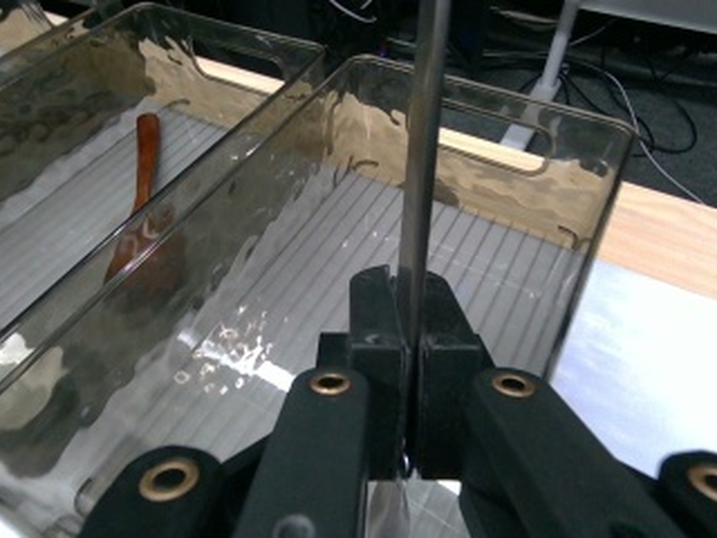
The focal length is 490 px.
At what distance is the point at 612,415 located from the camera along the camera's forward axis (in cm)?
22.2

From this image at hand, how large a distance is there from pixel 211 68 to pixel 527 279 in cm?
26.2

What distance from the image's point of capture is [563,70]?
1.543m

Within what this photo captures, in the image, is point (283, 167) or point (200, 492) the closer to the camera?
point (200, 492)

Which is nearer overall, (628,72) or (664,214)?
(664,214)

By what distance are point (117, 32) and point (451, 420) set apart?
0.352m

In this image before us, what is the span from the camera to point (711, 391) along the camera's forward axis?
0.745ft

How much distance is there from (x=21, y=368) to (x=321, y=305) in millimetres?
137

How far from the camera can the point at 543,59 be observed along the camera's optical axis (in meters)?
1.578

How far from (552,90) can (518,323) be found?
4.677 ft

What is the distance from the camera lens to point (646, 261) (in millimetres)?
293

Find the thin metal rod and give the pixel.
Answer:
(422, 144)

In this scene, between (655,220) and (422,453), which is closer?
(422,453)

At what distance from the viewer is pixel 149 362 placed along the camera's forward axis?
218mm

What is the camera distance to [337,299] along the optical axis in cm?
26.3

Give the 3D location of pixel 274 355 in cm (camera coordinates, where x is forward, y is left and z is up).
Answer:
(24.3, 4.2, -4.3)

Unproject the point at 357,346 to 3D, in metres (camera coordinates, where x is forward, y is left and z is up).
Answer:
(0.077, 0.000, -0.012)

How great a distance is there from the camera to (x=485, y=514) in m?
0.071
